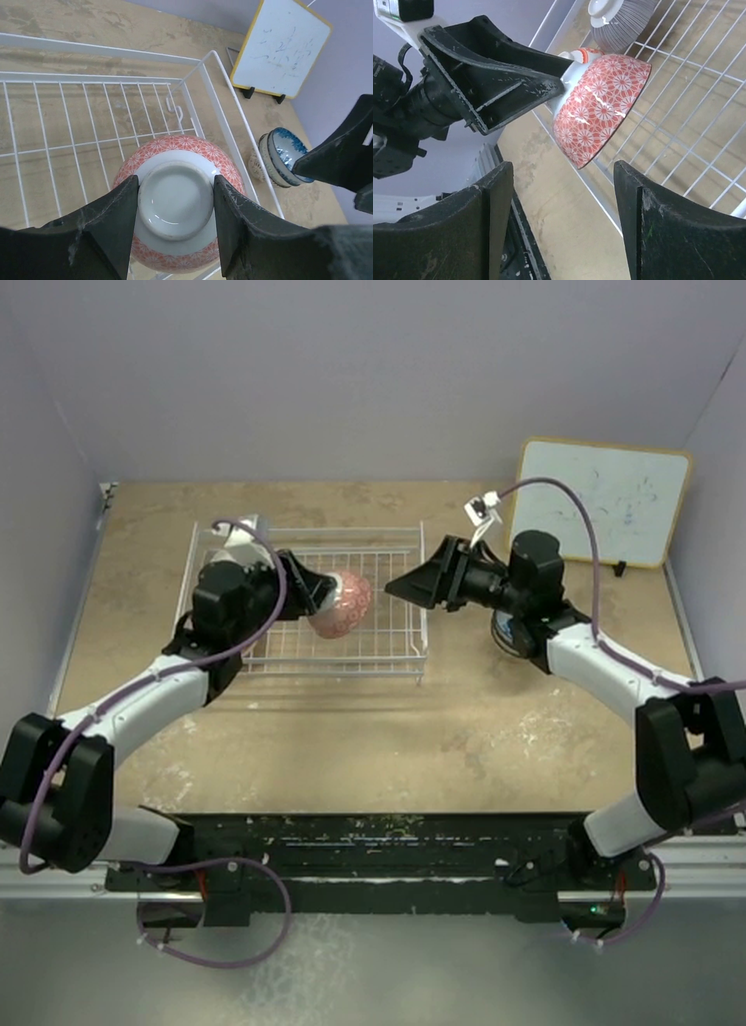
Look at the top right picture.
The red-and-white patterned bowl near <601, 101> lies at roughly 19.7 cm from the camera.
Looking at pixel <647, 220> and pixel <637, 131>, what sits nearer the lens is pixel <647, 220>.
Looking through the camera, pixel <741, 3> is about 32.9 cm away.
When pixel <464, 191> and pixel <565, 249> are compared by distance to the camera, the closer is pixel <464, 191>.
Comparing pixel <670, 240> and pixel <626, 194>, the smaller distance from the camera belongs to pixel <670, 240>.
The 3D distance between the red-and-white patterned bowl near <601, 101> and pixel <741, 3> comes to 28.0 cm.
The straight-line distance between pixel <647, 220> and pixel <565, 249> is 38.7 cm.
